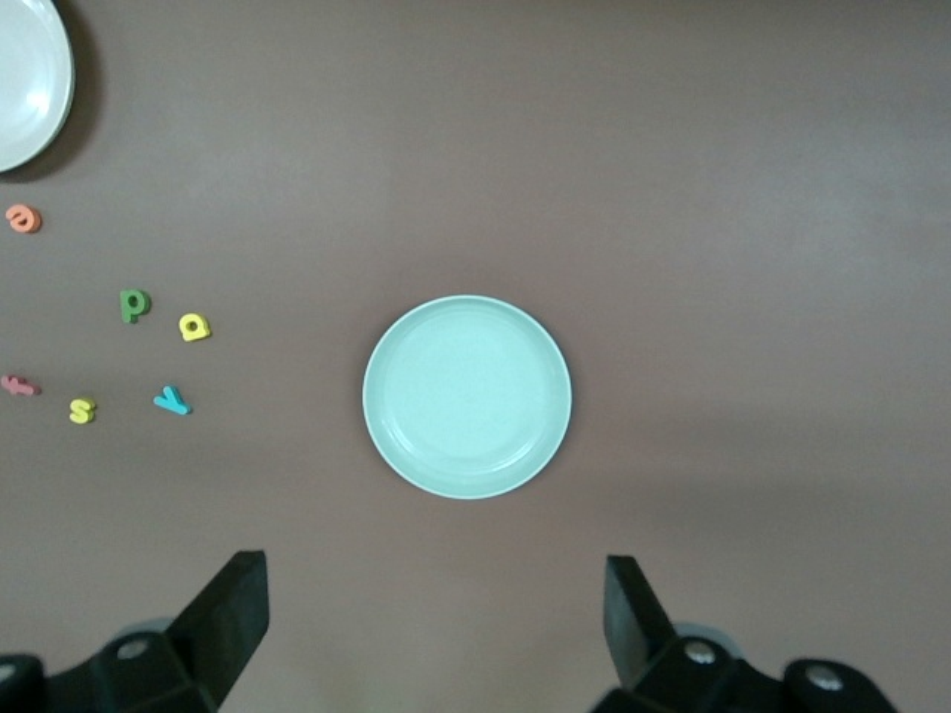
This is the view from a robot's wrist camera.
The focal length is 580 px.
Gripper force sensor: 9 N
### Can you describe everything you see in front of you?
A round mint-green plate sits near the middle of a plain surface, with part of a white dish showing in the top left corner. Six small colourful letter shapes are scattered on the left side. Two black gripper fingers reach in from the bottom edge.

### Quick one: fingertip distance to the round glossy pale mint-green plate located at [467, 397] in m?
0.404 m.

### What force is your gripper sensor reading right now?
The gripper force sensor reads 9 N.

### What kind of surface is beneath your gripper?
It is a plain, smooth, greyish-brown surface.

